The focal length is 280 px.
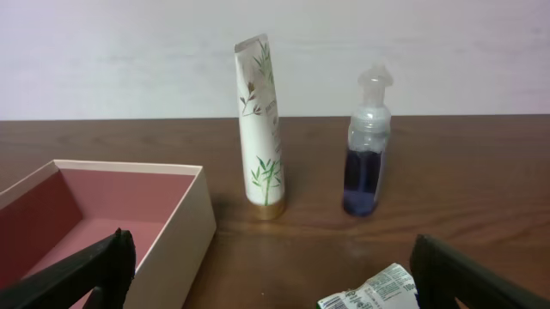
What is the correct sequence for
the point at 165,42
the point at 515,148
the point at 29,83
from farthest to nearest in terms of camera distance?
1. the point at 29,83
2. the point at 165,42
3. the point at 515,148

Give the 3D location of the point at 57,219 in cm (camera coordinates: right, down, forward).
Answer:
(-25.4, 7.8, 32.6)

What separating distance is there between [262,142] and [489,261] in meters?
0.258

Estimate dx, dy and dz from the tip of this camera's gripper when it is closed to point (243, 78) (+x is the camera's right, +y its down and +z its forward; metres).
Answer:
(-0.026, -0.103, 0.158)

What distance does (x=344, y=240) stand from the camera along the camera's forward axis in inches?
12.27

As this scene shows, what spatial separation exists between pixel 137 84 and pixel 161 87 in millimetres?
56

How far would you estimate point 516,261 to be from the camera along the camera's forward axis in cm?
27.6

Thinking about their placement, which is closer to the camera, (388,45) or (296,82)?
(388,45)

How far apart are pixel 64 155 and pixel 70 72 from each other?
22.6cm

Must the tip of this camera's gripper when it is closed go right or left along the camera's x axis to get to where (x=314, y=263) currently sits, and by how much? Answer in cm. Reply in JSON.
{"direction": "right", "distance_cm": 4.4}

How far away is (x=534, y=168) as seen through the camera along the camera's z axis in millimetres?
405

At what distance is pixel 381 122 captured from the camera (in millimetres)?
295

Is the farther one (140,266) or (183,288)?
(183,288)

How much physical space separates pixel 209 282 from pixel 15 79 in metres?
0.735

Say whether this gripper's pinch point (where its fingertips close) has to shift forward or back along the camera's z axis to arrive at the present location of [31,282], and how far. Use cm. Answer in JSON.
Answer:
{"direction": "back", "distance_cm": 3.4}

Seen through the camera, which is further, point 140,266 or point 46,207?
point 46,207

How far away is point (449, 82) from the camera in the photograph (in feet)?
1.769

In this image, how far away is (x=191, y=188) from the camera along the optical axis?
0.877 feet

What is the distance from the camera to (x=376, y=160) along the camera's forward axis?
0.303 meters

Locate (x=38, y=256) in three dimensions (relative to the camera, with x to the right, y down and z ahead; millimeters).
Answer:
(-260, 115, 307)

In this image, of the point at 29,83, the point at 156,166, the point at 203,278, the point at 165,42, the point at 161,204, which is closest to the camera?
the point at 203,278

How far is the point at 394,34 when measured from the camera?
0.508 m

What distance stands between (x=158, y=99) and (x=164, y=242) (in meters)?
0.488

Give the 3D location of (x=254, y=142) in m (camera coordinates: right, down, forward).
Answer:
(-0.018, -0.010, 0.285)

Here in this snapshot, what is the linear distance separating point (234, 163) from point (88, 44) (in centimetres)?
43.1

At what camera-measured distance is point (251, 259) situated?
11.70 inches

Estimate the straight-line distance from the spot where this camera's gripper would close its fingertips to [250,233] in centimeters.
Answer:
24.4
